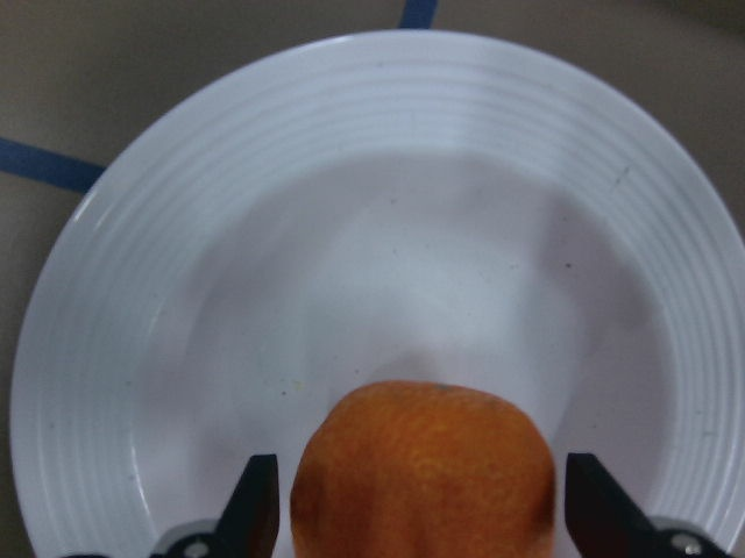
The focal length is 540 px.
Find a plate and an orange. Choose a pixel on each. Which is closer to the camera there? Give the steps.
Plate: at (438, 206), depth ≈ 16.1 cm
Orange: at (417, 470), depth ≈ 12.4 cm
Comparison: 12.4 < 16.1
Closer to the camera: orange
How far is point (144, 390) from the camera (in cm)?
15.4
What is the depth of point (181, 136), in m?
0.138
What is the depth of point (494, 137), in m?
0.151
